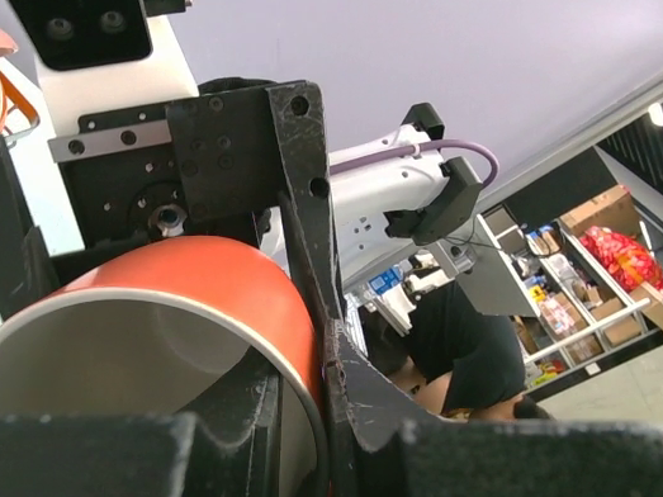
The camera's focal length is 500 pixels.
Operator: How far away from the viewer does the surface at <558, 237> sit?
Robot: around 3445 millimetres
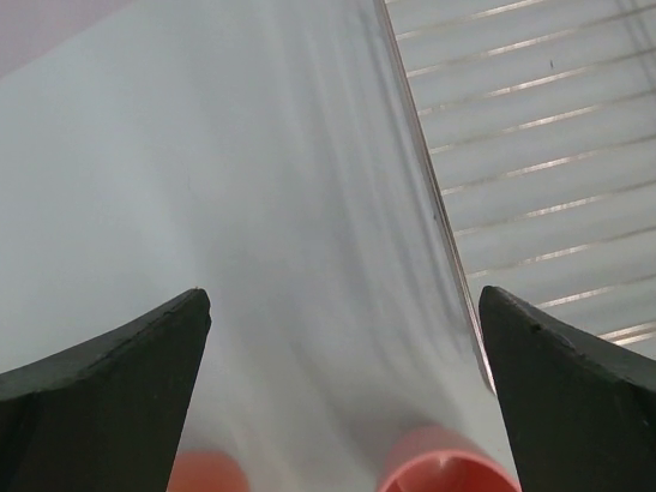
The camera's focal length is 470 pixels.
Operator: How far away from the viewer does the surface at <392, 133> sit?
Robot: around 344 millimetres
